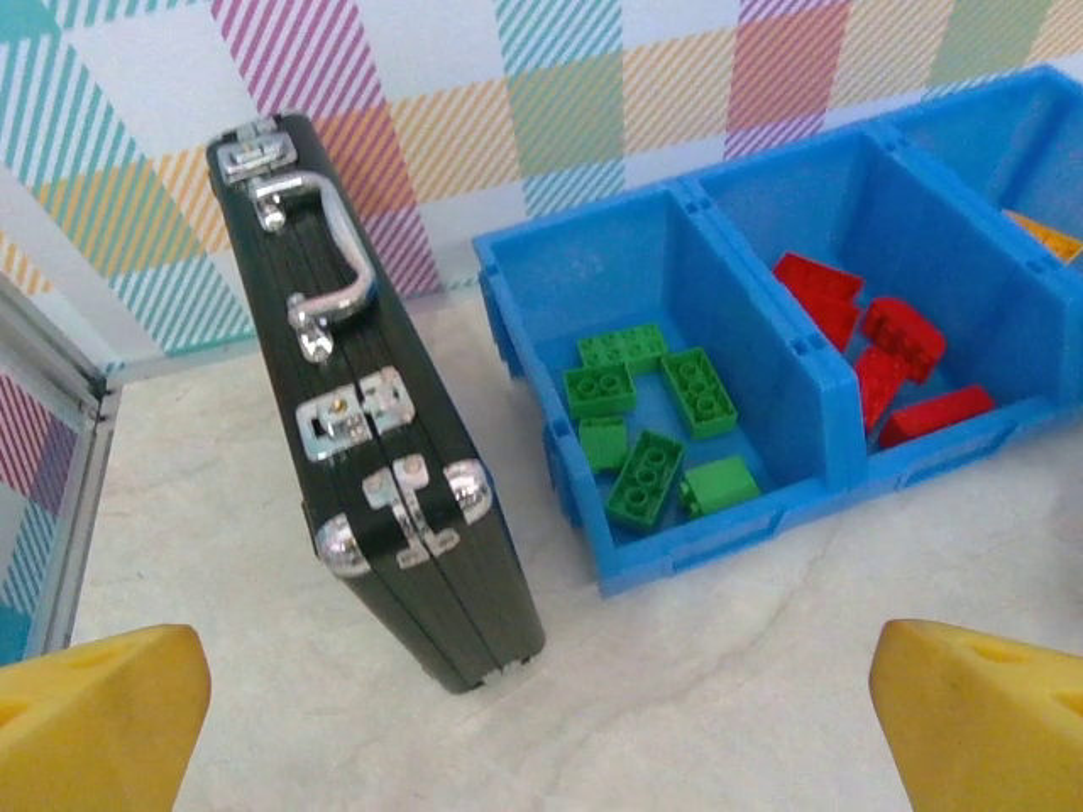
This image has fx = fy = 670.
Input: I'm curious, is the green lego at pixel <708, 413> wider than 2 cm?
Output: yes
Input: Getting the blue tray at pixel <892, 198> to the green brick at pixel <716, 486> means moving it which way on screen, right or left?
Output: left
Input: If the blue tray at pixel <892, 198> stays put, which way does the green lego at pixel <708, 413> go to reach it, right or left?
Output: right
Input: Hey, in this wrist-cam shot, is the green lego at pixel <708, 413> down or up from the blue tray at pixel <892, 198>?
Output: down
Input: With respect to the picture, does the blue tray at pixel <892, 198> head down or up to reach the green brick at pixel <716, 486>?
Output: down
